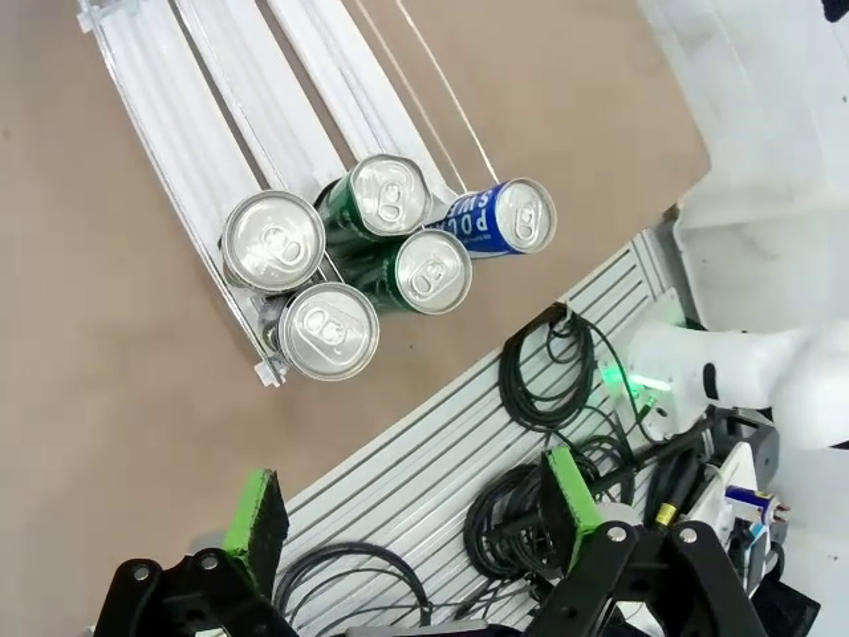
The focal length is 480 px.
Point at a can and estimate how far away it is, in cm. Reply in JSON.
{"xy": [508, 218], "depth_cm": 30.9}
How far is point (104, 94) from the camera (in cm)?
30.7
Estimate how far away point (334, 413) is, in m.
0.409
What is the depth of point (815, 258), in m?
1.308
